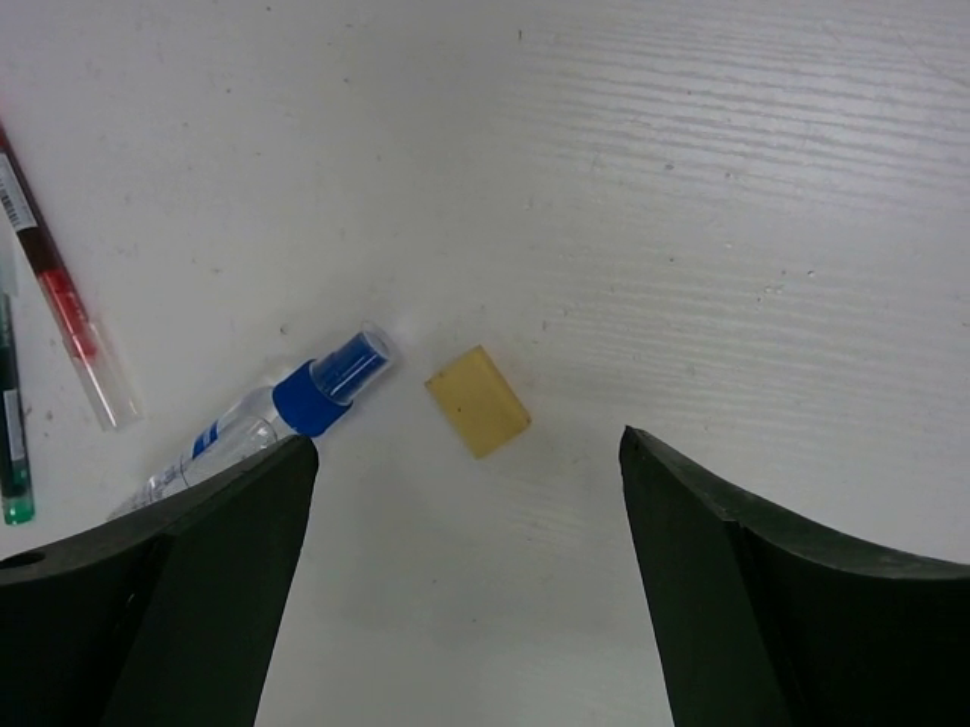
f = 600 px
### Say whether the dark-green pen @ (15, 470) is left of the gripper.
yep

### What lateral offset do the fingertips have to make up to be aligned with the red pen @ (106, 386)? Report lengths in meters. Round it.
left 0.15 m

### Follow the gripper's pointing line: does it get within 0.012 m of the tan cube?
nope

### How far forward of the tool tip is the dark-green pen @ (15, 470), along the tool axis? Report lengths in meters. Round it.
0.05 m

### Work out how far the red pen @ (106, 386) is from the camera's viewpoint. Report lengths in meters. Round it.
0.24 m

